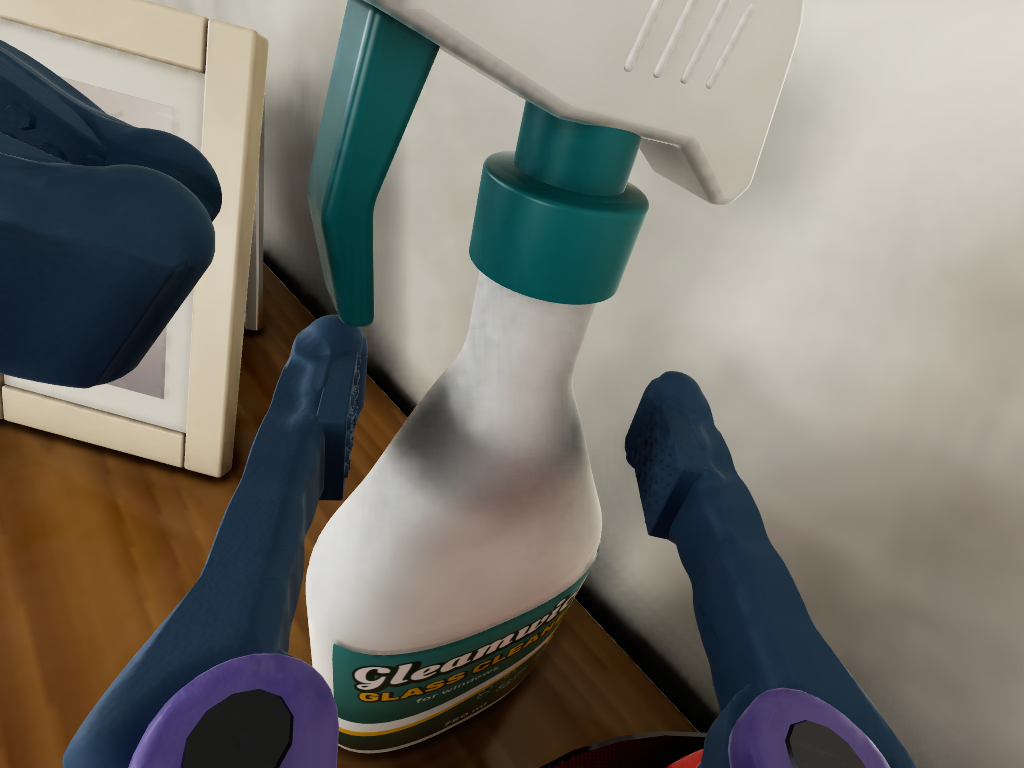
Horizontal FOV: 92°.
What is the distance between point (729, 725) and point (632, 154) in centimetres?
8.9

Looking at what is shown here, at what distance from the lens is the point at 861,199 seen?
142 millimetres

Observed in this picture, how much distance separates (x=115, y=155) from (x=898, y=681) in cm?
26.0

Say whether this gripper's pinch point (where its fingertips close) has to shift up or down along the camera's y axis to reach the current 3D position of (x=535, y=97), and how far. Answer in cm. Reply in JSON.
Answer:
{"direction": "up", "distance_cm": 4.4}

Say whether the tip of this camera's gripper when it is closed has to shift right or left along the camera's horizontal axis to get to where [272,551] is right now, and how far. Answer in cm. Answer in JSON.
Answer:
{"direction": "left", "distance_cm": 3.2}

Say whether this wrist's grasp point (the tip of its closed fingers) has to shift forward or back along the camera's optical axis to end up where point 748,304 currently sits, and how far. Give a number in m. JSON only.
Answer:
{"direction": "forward", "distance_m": 0.038}

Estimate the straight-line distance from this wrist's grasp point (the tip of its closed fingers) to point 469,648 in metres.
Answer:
0.08

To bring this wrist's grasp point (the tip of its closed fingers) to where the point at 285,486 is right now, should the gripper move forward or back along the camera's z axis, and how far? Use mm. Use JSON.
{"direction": "back", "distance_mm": 56}

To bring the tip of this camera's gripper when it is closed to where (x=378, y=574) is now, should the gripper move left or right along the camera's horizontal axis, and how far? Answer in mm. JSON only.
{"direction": "left", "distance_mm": 33}

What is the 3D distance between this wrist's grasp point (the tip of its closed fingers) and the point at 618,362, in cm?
10.2

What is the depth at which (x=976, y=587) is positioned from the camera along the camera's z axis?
15.1 centimetres

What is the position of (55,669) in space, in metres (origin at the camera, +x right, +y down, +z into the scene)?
(-0.187, 0.117, 0.202)

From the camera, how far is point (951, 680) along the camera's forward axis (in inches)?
6.45

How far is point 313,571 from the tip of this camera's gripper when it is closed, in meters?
0.08

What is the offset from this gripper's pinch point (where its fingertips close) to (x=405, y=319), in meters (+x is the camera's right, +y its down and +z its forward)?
(-0.074, -0.048, 0.213)

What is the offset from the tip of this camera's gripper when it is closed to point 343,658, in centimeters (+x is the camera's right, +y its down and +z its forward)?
(-4.7, 7.7, 0.6)

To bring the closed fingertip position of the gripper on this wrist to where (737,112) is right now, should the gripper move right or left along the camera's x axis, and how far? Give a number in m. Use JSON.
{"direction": "right", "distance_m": 0.042}

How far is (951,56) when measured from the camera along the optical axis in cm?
12.1

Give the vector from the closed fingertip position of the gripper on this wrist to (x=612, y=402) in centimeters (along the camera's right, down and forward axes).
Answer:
(4.9, 0.6, 9.8)
